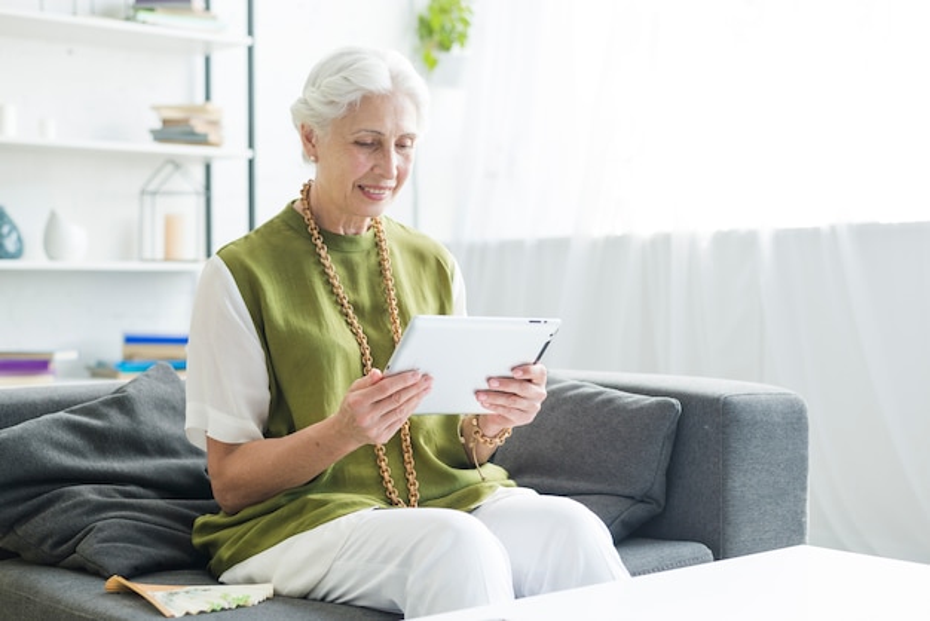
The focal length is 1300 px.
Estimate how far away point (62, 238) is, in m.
3.98
